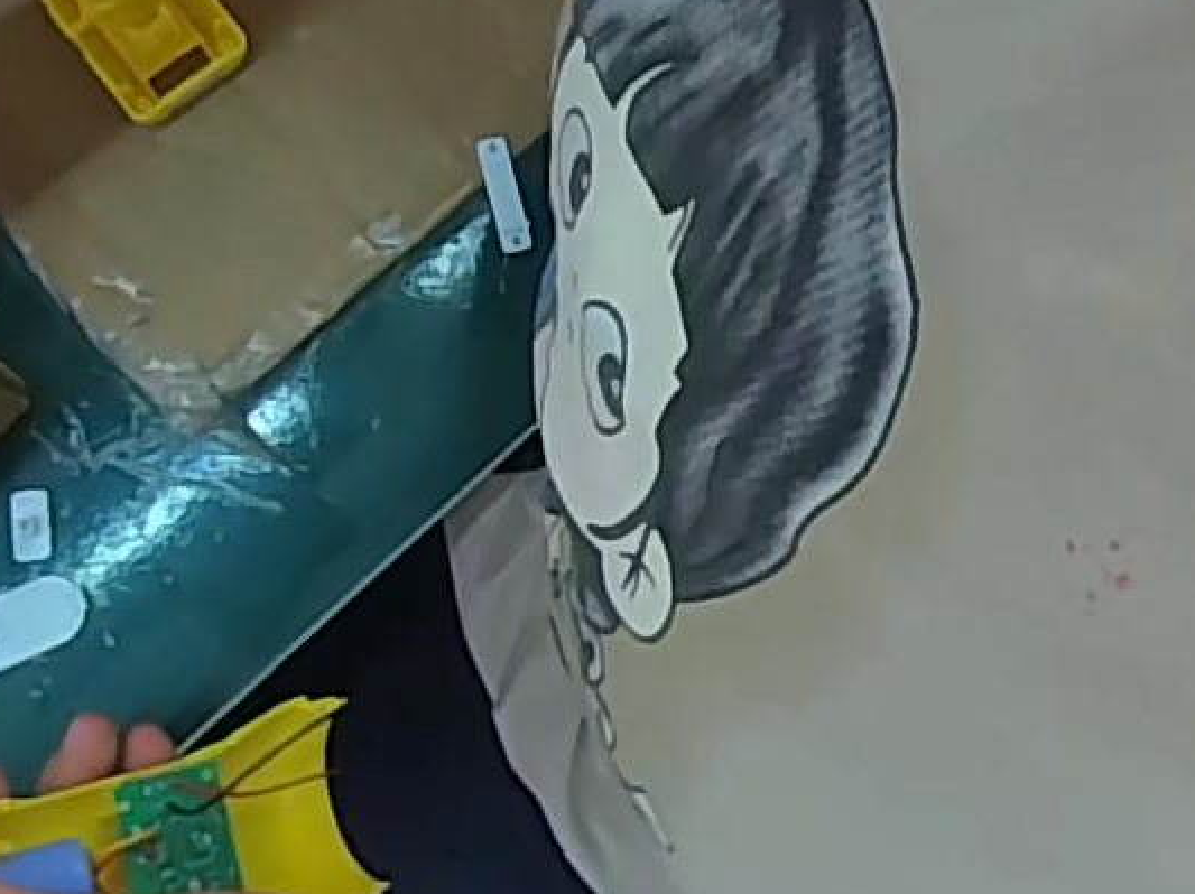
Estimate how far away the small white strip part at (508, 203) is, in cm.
42.8
